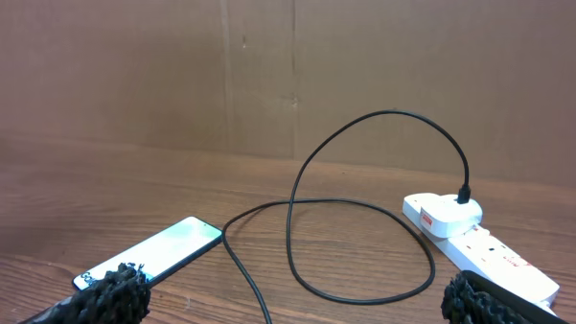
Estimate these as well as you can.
sideways offset the white plug @ (x=446, y=219) vs gripper
Right by 16.6 centimetres
How much do the fingers need to go left or right to get in line with the phone?
Left by 15.5 centimetres
How far in front of the end effector tip, along its axis, is the white plug @ (x=446, y=219)?
23.8 centimetres
